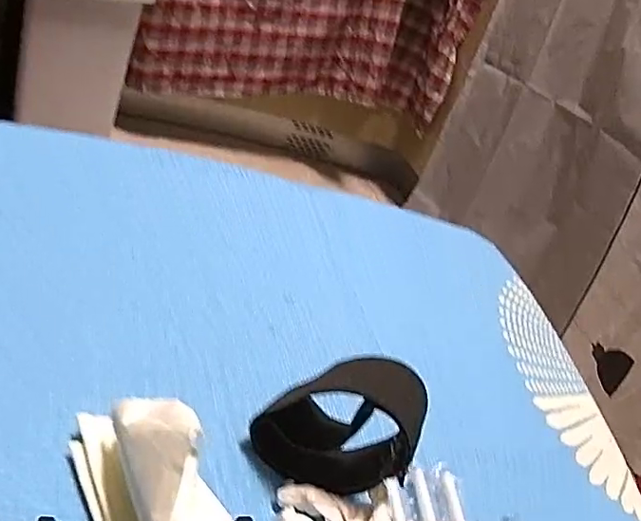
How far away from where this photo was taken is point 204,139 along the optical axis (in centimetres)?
118.7

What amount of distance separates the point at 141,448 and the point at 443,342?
0.225m

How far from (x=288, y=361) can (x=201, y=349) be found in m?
0.041

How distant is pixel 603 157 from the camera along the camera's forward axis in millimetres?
727

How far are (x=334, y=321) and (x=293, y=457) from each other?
0.110 metres

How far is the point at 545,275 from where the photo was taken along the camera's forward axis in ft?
2.643

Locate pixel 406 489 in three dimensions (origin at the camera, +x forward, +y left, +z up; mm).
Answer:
(224, -39, -90)

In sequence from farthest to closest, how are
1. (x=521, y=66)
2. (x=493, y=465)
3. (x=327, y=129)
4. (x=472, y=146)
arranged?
(x=327, y=129), (x=472, y=146), (x=521, y=66), (x=493, y=465)

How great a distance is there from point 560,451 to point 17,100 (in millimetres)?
844

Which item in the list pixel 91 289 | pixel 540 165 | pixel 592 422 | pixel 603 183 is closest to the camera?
pixel 91 289

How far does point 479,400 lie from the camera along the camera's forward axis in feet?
1.004

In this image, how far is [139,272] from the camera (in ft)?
0.881

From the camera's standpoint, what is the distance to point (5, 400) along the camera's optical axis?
0.180 m

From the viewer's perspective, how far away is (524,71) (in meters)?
0.932

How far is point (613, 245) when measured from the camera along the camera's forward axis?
0.681 meters

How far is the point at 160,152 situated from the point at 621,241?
56.9 cm

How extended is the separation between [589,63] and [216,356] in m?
0.788

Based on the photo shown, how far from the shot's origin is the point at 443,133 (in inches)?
44.92

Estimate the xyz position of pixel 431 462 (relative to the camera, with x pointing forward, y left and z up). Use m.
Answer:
(0.251, -0.053, -0.087)

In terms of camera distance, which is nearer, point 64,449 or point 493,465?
point 64,449

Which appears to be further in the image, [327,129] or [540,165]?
[327,129]

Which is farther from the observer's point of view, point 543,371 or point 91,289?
point 543,371

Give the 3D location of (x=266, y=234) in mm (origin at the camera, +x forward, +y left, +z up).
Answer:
(345, 31, 15)
